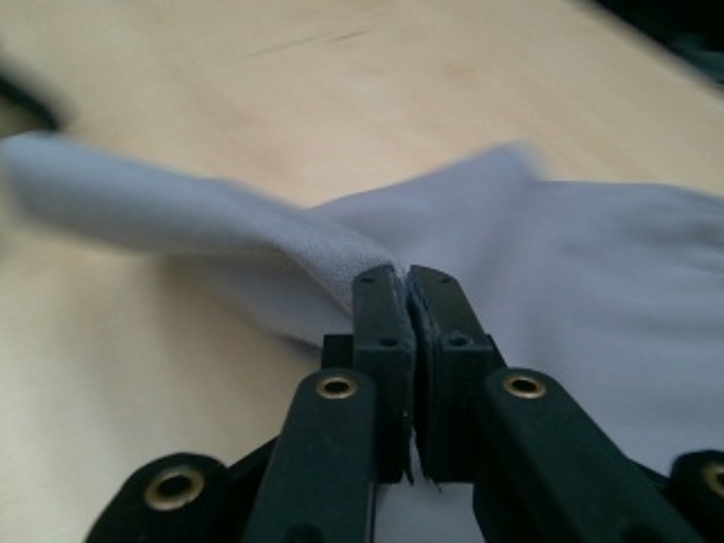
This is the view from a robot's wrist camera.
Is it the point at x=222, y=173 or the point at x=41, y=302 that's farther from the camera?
the point at x=222, y=173
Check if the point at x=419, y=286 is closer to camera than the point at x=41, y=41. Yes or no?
yes
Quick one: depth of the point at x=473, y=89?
369 mm
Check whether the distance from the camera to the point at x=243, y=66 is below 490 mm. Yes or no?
yes
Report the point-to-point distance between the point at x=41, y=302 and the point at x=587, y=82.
408 mm
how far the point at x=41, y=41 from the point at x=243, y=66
139 mm
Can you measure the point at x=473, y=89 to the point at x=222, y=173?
201 mm
